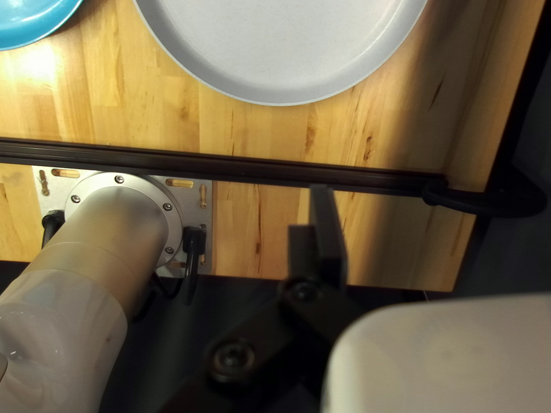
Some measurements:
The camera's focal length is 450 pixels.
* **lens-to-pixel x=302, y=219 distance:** 48.7 cm
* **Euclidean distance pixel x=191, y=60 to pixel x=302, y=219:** 19.7 cm
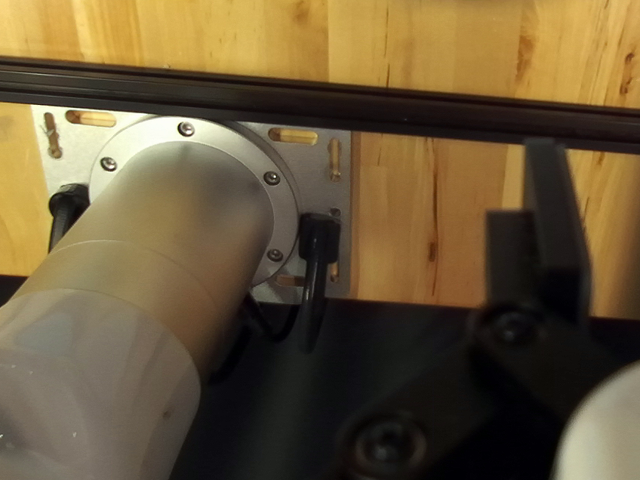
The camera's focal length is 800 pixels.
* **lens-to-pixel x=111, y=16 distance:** 46.2 cm
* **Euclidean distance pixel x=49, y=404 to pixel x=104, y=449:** 3.1 cm
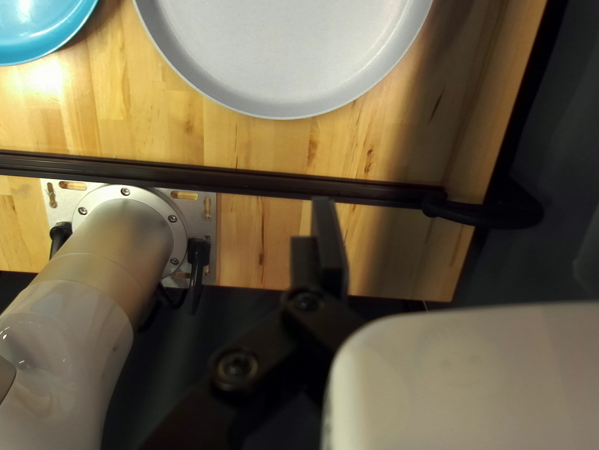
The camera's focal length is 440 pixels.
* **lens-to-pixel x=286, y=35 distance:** 39.0 cm
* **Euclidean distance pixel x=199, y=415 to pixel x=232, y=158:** 38.2 cm
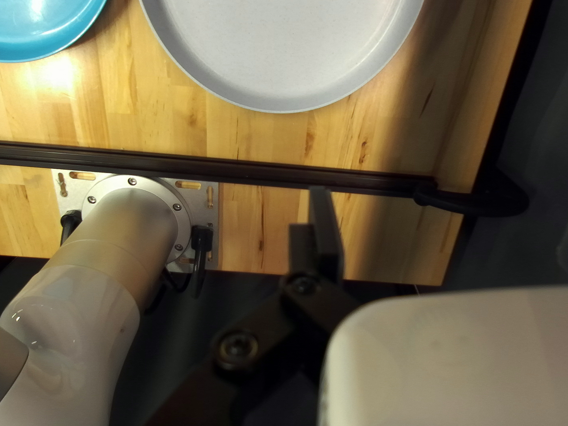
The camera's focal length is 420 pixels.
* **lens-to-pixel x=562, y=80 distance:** 41.9 cm
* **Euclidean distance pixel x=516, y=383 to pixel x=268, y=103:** 37.2 cm
